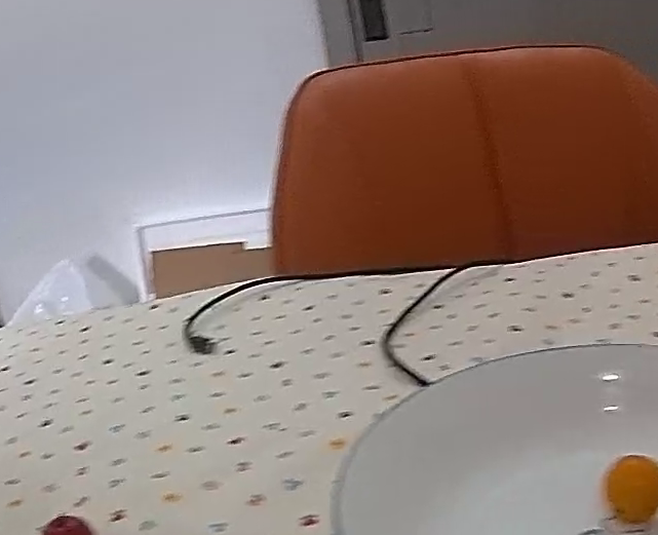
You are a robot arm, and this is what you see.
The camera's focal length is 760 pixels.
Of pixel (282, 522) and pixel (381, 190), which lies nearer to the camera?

pixel (282, 522)

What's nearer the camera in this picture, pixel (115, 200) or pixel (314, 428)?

pixel (314, 428)

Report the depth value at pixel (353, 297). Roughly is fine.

around 55 centimeters

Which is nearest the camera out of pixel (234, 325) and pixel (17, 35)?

pixel (234, 325)

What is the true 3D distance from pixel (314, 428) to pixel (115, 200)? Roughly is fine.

around 160 centimeters

